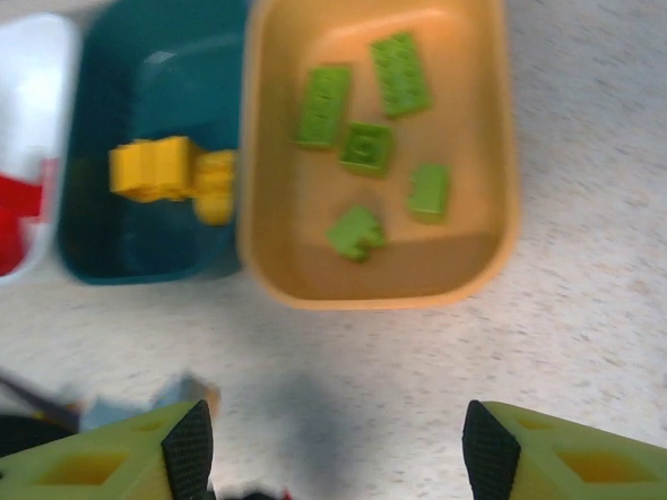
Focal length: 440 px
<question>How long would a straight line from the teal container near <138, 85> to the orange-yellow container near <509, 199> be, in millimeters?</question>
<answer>356</answer>
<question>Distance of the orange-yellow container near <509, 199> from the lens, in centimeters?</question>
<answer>23.3</answer>
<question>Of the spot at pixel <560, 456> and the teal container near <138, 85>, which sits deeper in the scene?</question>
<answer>teal container near <138, 85></answer>
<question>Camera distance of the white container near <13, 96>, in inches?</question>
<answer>18.5</answer>
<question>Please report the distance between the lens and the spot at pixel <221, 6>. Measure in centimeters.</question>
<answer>37.2</answer>
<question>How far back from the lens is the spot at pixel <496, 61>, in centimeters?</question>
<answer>25.7</answer>
